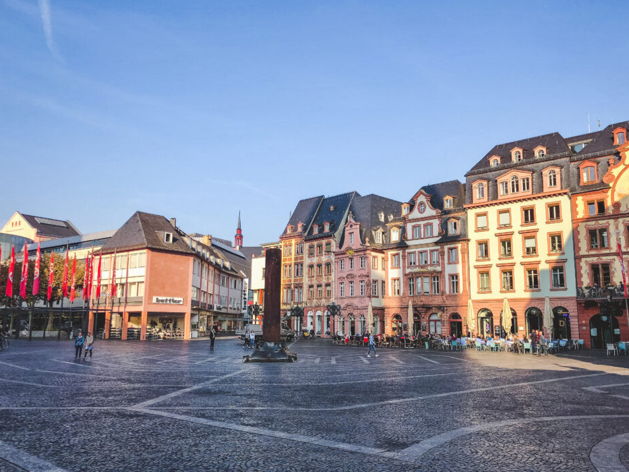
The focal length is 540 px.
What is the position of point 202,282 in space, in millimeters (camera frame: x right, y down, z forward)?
(-14661, 6158, 71247)

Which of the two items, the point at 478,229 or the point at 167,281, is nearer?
the point at 478,229

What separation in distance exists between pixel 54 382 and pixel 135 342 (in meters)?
33.5

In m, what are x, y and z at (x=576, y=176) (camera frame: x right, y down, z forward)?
(21.95, -5.00, 44.93)

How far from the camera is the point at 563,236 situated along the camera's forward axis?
147 ft

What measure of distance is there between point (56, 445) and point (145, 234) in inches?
2248

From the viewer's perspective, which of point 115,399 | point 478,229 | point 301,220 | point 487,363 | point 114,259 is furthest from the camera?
point 301,220

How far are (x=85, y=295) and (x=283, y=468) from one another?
5192 cm

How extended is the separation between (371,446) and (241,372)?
1369cm

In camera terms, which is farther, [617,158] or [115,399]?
[617,158]

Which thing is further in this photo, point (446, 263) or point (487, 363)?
point (446, 263)

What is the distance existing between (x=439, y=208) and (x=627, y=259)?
19.4 metres

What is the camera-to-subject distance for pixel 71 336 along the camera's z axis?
58.6m

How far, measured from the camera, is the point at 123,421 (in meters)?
10.8

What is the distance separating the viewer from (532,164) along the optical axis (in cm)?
4811

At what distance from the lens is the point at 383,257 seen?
63667 mm

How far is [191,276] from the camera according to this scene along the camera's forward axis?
66.1 metres

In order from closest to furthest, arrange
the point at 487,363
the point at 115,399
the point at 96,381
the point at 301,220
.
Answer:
the point at 115,399, the point at 96,381, the point at 487,363, the point at 301,220

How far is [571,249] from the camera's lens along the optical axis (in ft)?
145

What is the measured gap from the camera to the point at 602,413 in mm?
12073

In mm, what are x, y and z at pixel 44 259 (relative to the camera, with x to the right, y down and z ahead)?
(-31597, 2817, 64105)

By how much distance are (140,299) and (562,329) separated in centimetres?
4384

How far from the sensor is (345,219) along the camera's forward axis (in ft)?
227
